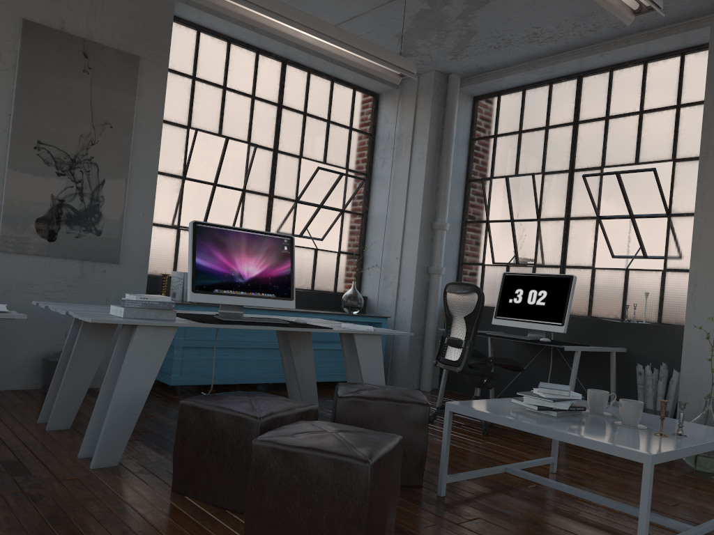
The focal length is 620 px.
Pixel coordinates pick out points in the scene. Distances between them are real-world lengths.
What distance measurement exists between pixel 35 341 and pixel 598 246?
32.8 meters

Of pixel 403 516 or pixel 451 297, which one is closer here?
pixel 403 516

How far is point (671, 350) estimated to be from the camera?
15.8 ft

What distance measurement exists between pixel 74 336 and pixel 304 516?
226 cm

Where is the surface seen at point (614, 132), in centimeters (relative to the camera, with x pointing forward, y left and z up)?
(548, -228, 135)

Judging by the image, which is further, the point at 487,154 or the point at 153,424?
the point at 487,154

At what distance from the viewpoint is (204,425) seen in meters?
2.57

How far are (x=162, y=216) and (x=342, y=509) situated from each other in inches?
158

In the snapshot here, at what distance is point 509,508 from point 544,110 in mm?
4364

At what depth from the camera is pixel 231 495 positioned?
2.48 metres

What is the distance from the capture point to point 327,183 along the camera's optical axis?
6.28 meters

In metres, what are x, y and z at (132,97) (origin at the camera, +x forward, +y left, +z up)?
(4.85, 1.76, 1.47)

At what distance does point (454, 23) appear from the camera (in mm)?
5194

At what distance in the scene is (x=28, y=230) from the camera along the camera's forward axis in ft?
14.5

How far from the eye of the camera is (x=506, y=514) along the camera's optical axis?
2.76 metres

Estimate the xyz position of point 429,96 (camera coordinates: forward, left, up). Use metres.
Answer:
(6.32, -0.74, 1.93)

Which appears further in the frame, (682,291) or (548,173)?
(548,173)

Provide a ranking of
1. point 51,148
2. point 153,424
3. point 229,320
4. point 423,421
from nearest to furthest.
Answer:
point 423,421
point 229,320
point 153,424
point 51,148

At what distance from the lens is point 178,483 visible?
2628 millimetres

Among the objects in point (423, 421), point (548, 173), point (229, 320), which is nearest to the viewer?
point (423, 421)

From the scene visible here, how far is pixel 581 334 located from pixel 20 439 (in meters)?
4.31

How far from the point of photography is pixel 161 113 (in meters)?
5.02

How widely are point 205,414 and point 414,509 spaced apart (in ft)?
3.28
